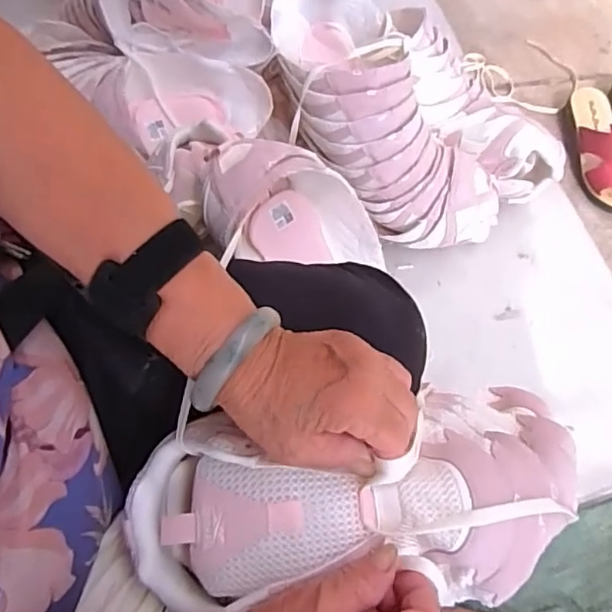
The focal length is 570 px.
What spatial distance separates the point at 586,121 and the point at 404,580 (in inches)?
33.69

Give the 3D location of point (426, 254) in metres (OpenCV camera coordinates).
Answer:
(0.182, -0.079, 0.861)

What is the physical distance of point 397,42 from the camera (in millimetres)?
716

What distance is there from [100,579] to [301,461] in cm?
15.4

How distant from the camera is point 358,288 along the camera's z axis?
394mm

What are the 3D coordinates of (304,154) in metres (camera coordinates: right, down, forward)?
(-0.002, -0.152, 0.570)

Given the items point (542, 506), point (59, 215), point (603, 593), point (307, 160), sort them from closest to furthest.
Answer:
1. point (59, 215)
2. point (542, 506)
3. point (307, 160)
4. point (603, 593)

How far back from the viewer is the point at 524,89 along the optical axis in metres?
0.971

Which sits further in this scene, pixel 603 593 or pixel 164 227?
pixel 603 593

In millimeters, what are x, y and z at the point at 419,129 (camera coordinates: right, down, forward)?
(147, -230, 736)

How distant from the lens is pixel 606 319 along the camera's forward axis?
83.9 centimetres

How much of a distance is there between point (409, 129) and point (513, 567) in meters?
0.539

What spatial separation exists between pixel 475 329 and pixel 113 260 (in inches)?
25.45

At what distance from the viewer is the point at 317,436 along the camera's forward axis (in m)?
0.296

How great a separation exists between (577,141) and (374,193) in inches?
15.06

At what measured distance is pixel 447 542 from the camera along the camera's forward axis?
31.9 centimetres

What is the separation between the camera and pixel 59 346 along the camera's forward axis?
1.152ft

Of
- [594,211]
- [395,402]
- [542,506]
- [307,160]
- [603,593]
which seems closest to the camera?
[395,402]

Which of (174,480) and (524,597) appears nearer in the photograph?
(174,480)

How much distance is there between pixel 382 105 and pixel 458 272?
11.27 inches

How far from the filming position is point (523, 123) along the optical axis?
0.772m

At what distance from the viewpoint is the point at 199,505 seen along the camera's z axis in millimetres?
321

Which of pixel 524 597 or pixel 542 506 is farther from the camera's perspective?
pixel 524 597
